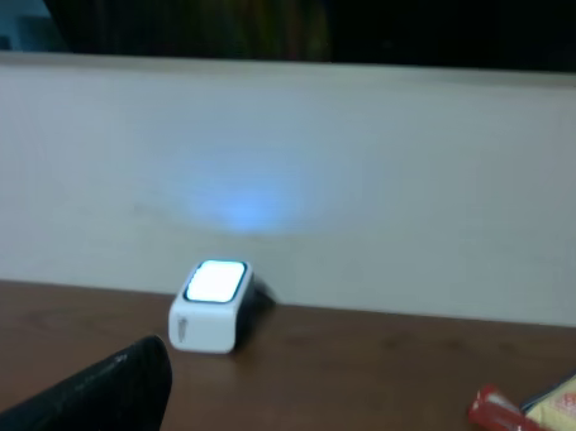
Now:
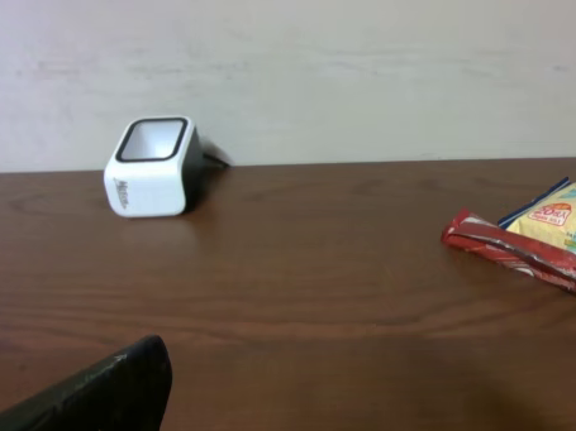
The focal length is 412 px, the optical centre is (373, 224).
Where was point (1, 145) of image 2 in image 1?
[86, 262]
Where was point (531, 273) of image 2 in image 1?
out of view
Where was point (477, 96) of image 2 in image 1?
[506, 265]
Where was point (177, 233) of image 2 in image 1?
[224, 373]
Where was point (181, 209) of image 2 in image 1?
[230, 349]
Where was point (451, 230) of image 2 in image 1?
[475, 407]
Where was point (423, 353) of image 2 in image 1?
out of view
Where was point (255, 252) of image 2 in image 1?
[291, 405]
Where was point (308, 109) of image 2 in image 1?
[352, 261]
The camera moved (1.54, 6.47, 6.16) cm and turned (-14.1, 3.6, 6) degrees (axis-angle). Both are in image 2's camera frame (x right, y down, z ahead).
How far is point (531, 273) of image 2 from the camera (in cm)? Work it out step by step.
Same point in image 1: out of view, so can't triangulate
Depth by eye ≈ 36.7 cm
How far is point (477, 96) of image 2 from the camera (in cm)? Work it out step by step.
Same point in image 1: (506, 265)
Lens distortion: small
With the camera's turn undone = (506, 265) rotated by (14.1, -3.6, -6) degrees = (477, 151)
Disparity in y = 151 - 96 = 55 px
Pixels from centre = 151 - 224 = -73 px
Depth = (focal length * move down - pixels from centre * move ahead) / disparity = (412 * 6.47 - (-73) * 6.16) / 55 = (2665.64 - (-449.68)) / 55 = 3115.32 / 55 = 56.6 cm
